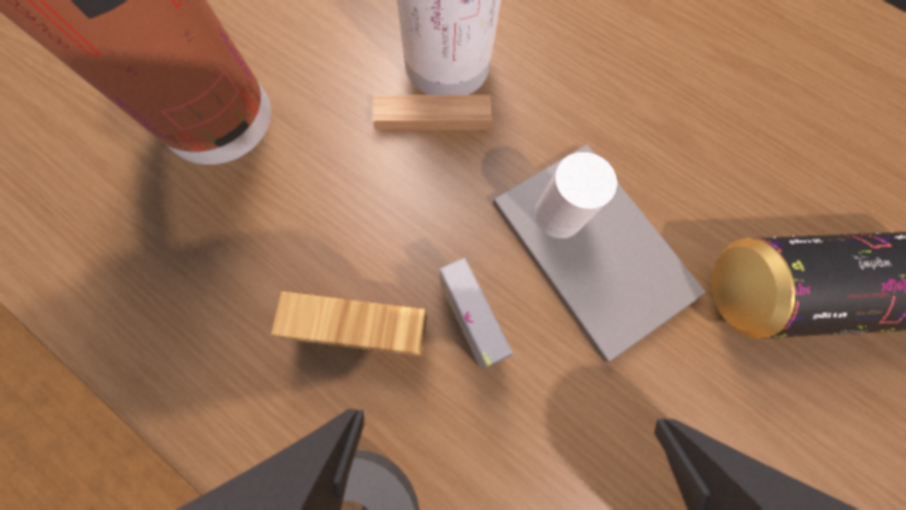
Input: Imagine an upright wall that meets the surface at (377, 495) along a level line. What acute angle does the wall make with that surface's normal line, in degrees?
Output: 0 deg.
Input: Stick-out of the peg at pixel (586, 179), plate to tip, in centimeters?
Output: 5 centimetres.
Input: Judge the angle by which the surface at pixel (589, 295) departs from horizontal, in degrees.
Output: 0 deg.
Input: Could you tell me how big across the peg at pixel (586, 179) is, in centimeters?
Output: 3 centimetres.
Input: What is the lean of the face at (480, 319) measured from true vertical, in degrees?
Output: 90 deg.
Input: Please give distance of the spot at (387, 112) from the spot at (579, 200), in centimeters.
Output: 14 centimetres.
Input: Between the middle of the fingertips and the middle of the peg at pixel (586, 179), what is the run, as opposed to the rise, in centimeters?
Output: 12 centimetres.
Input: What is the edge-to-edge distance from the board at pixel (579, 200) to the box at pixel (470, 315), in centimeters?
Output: 4 centimetres.
